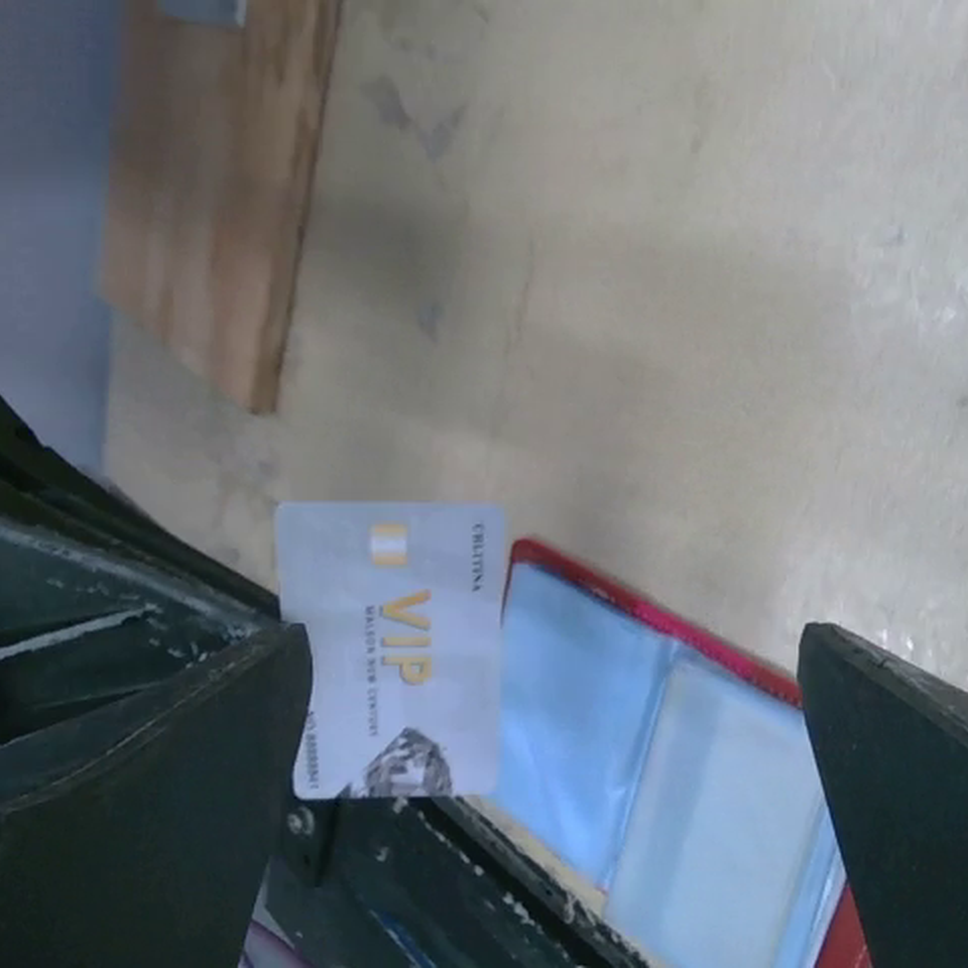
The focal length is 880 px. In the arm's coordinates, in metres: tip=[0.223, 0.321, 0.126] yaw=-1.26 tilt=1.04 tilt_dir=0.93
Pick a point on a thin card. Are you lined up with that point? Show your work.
Thin card: at (386, 565)
Where the gripper would land, going straight down: (856, 584)
Error right in the picture ~ -0.074 m
Error up in the picture ~ 0.007 m
Picture right, in the arm's axes = (cos(yaw), sin(yaw)) = (cos(-1.26), sin(-1.26)) = (0.306, -0.952)
Picture up, in the arm's axes = (-sin(yaw), cos(yaw)) = (0.952, 0.306)
Move = error right * picture right + error up * picture up = -0.074 * (0.306, -0.952) + 0.007 * (0.952, 0.306) = (-0.016, 0.073) m
New position = tip + move = (0.223, 0.321) + (-0.016, 0.073) = (0.207, 0.394) m
Length of the move = sqrt((-0.016)**2 + 0.073**2) = 0.075 m
Lined up (within 0.02 m)? 0.075 >= 0.02, so no
